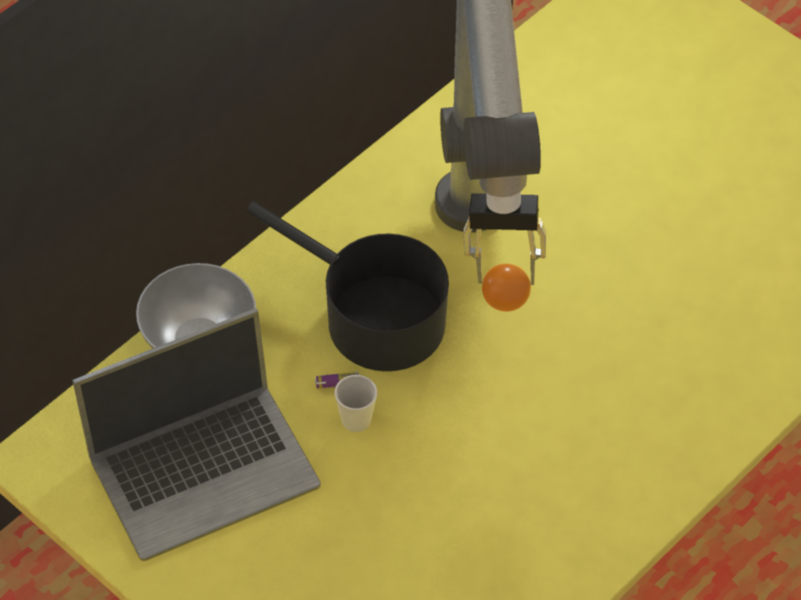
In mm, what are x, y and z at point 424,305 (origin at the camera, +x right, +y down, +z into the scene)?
(40, 10, 4130)

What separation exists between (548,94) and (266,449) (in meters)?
0.898

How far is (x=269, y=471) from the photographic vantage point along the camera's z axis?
154.53 inches

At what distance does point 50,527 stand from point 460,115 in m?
0.932

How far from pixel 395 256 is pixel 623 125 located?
529 millimetres

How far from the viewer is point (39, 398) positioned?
458.4 centimetres

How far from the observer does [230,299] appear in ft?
13.453

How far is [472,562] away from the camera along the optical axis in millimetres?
3843

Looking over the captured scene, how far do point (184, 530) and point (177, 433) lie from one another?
0.597ft

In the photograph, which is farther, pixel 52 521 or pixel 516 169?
pixel 52 521

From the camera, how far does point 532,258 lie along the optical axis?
3.800 metres

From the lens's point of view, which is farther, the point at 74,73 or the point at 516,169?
the point at 74,73

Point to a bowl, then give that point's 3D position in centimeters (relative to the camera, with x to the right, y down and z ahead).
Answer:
(190,301), at (-34.8, 0.3, 411.4)

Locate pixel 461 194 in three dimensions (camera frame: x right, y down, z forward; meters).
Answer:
(0.103, -0.177, 4.188)

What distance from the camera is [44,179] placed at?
164.34 inches

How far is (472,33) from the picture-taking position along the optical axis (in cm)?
369.5

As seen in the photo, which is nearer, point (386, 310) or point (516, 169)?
point (516, 169)

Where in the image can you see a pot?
(378, 295)

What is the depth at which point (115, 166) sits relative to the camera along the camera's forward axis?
4317mm
